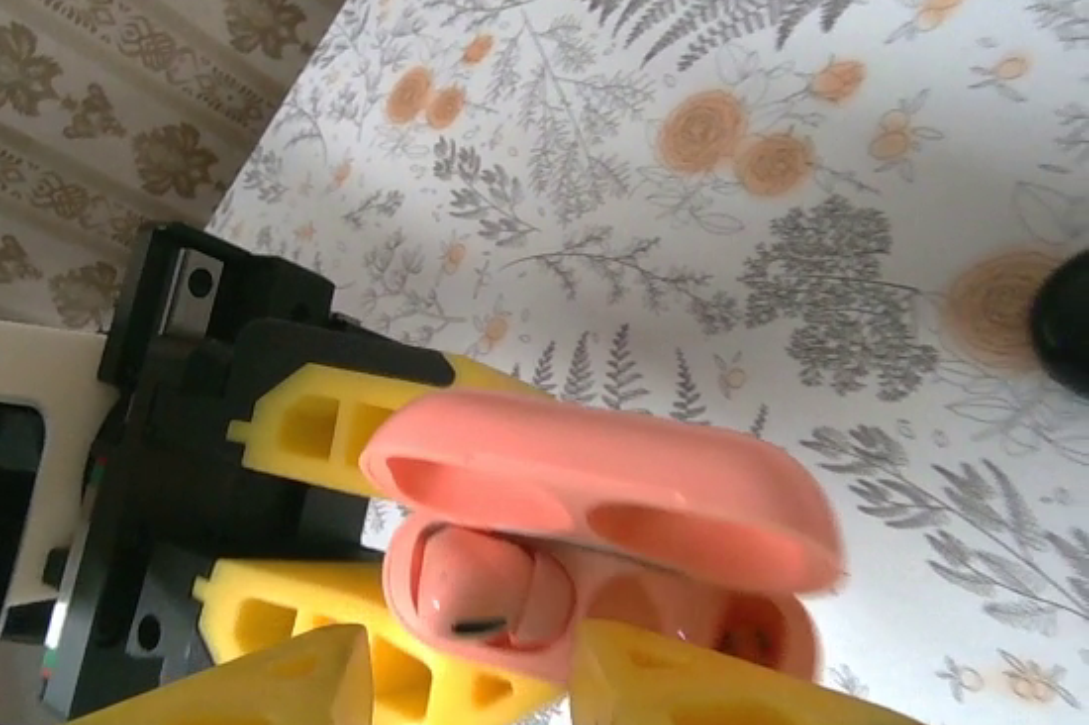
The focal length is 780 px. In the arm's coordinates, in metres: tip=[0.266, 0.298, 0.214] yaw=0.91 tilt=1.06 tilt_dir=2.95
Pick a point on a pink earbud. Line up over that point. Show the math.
Pink earbud: at (484, 589)
Where the gripper would land: (544, 664)
Gap right in the picture: about -0.003 m
Gap up in the picture: about 0.009 m
Picture right, in the arm's axes = (cos(yaw), sin(yaw)) = (cos(0.91), sin(0.91)) = (0.614, 0.790)
Picture up, in the arm's axes = (-sin(yaw), cos(yaw)) = (-0.790, 0.614)
Move = gap right * picture right + gap up * picture up = -0.003 * (0.614, 0.790) + 0.009 * (-0.790, 0.614) = (-0.009, 0.003) m
New position = tip + move = (0.266, 0.298) + (-0.009, 0.003) = (0.257, 0.301) m
Distance to move = sqrt((-0.009)^2 + 0.003^2) = 0.009 m
Lined up already (within 0.02 m)? 0.009 < 0.02, so yes
